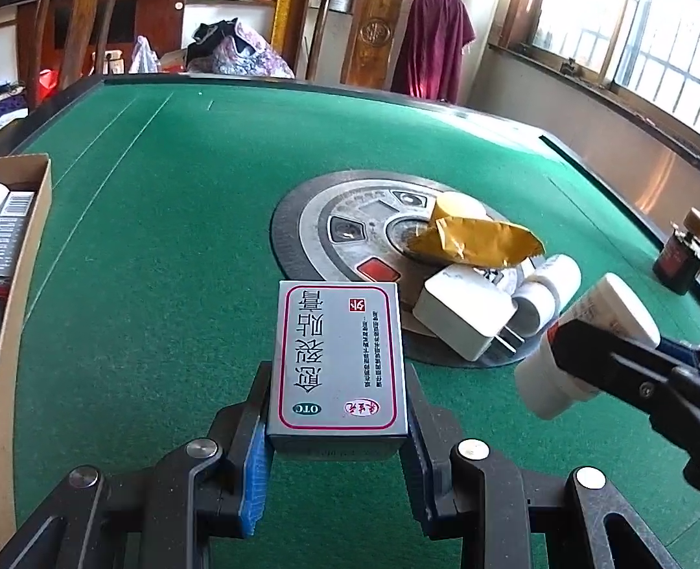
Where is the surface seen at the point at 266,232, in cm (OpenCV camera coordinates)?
(-5.8, -3.6, 27.1)

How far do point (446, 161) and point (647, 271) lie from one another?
27.6 cm

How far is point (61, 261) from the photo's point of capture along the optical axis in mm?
207

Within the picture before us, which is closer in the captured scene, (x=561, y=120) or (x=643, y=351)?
(x=643, y=351)

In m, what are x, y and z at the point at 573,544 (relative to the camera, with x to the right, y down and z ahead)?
(0.043, 0.050, 0.056)

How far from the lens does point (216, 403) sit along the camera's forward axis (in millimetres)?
168

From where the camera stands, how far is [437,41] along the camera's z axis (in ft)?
3.454

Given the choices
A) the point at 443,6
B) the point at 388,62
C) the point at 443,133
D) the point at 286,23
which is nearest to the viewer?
the point at 443,133

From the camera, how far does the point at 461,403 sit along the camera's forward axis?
0.643 feet

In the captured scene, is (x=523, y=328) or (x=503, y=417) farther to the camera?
(x=523, y=328)

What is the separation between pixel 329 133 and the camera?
0.440 meters

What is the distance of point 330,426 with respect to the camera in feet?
0.291

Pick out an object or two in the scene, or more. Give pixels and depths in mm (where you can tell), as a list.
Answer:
- green felt table (157, 260): 228 mm
- open cardboard box (14, 271): 154 mm
- grey medicine box (339, 361): 98 mm
- small dark bottle (683, 253)

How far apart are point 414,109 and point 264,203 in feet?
1.358

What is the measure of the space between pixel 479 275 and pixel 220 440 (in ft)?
0.644

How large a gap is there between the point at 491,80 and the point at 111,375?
2165mm

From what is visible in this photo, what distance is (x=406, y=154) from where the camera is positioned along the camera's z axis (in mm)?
436

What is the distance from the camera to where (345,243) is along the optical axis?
27.7 cm
